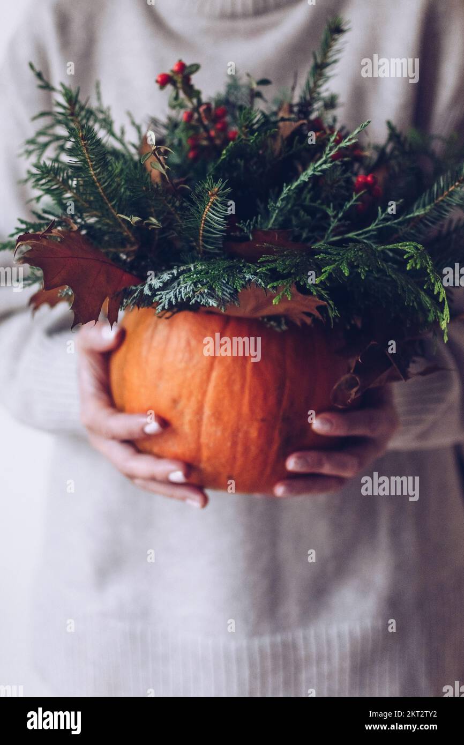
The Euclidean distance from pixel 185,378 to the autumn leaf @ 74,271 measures 15.1 cm.
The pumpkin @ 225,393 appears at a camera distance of 71.9 cm.
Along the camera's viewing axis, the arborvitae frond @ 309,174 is 62.3 cm out.
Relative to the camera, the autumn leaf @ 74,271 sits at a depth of 62.5 cm.
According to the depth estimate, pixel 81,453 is 106.9 cm from the camera.
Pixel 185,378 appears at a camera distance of 72.5 cm.
